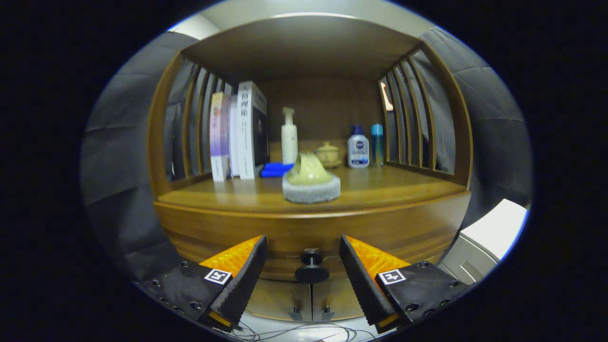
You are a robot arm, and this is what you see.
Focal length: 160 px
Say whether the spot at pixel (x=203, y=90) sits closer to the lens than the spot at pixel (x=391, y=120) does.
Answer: yes
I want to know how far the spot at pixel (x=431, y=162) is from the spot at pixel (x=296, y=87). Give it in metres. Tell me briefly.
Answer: I get 0.481 metres.
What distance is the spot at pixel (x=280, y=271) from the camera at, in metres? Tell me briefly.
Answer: Depth: 0.161 metres.
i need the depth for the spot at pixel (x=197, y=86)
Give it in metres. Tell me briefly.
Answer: It's 0.239 metres away.
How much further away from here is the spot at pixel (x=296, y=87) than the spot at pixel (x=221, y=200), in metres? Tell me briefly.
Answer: I'd say 0.270 metres.
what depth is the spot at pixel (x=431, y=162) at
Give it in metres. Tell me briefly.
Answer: Roughly 0.256 metres from the viewpoint.
